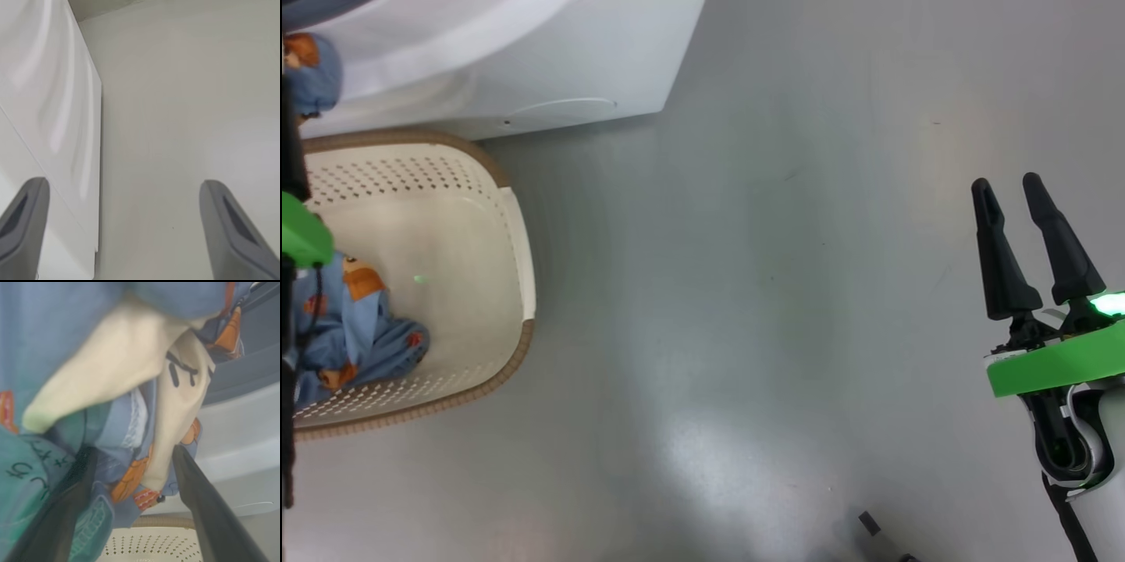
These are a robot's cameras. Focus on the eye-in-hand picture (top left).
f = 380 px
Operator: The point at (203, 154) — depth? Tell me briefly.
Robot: 55.4 centimetres from the camera.
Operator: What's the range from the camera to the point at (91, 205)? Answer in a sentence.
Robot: I'd say 49.9 centimetres.
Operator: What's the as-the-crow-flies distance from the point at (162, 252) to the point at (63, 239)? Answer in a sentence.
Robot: It comes to 13.2 centimetres.
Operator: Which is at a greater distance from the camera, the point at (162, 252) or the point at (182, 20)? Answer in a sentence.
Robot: The point at (182, 20) lies farther out.
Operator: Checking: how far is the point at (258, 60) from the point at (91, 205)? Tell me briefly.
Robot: roughly 37.7 centimetres
